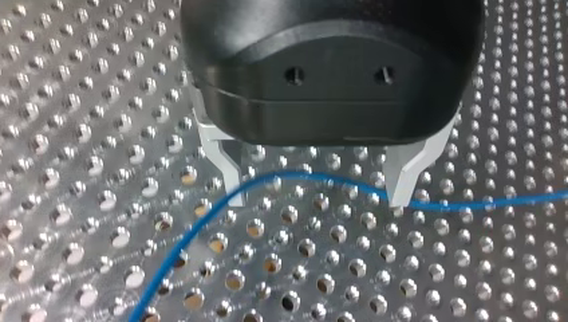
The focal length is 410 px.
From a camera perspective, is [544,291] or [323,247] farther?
[544,291]

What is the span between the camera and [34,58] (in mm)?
220

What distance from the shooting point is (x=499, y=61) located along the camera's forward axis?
0.316m

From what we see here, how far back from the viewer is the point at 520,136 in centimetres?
28.4

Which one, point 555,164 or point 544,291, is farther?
point 555,164

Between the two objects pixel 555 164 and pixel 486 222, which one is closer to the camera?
pixel 486 222

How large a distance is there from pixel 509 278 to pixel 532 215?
49 mm

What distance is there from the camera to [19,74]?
213 mm

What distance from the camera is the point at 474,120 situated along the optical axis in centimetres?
28.0

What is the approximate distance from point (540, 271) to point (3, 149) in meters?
0.293

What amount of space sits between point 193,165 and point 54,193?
65 mm

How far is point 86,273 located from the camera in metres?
0.178

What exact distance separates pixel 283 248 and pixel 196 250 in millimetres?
43

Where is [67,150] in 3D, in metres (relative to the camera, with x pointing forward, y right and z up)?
(0.201, -0.108, 0.011)

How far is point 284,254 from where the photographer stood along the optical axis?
0.204 metres

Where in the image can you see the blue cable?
[322, 177]

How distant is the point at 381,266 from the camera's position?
0.214 meters

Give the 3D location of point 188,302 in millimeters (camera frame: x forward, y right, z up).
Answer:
(183, -45, -58)
